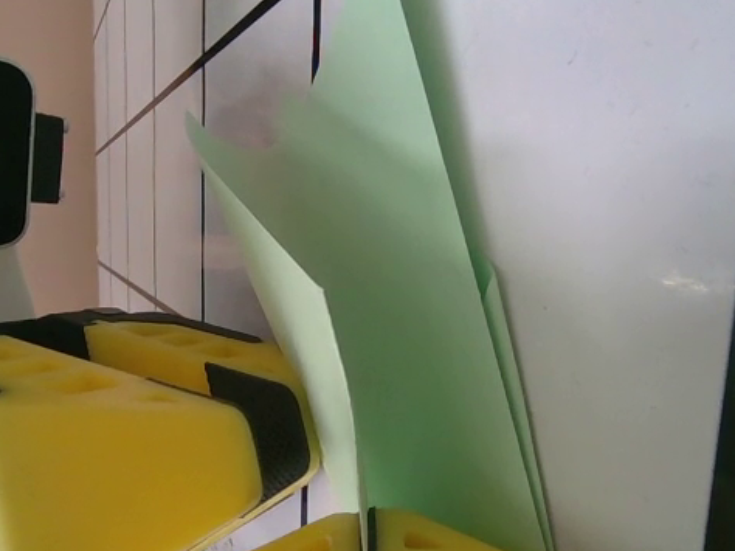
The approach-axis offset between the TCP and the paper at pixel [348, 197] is 2 in.
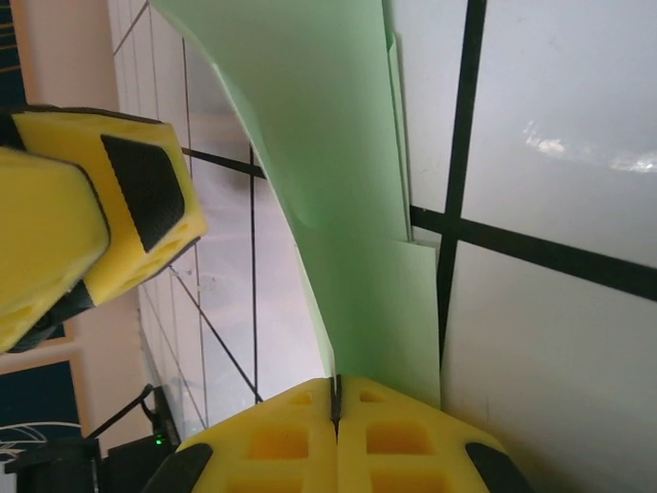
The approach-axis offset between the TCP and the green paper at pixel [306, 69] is 1 in.
